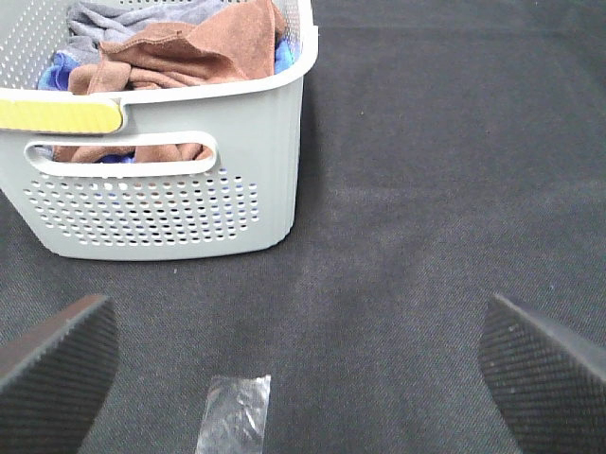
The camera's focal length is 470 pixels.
[request] Could you tell me the side and height adjustment to line the gripper up with the yellow strip at (57, 113) (centimeters)? No need to be exact.
[reply] 14 centimetres left; 3 centimetres up.
[request] Could you tell me the side and height adjustment to line the gripper up with the rust-brown towel at (194, 49) (centimeters)? No need to be exact.
[reply] 9 centimetres left; 5 centimetres up.
[request] Along the approach axis only, how far from the fingertips to the basket at (270, 142) (centimeters)? No need to be exact.
[reply] 22 centimetres.
